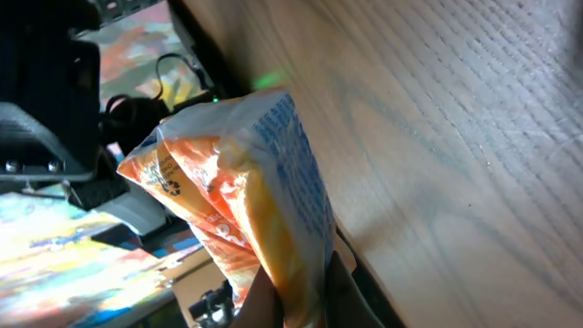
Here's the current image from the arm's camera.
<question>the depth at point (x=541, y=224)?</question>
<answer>133mm</answer>
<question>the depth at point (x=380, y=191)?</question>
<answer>236mm</answer>
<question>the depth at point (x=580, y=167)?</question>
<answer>109mm</answer>
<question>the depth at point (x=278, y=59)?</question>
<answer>280mm</answer>
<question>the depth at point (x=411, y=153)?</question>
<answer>185mm</answer>
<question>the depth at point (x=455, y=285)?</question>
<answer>205mm</answer>
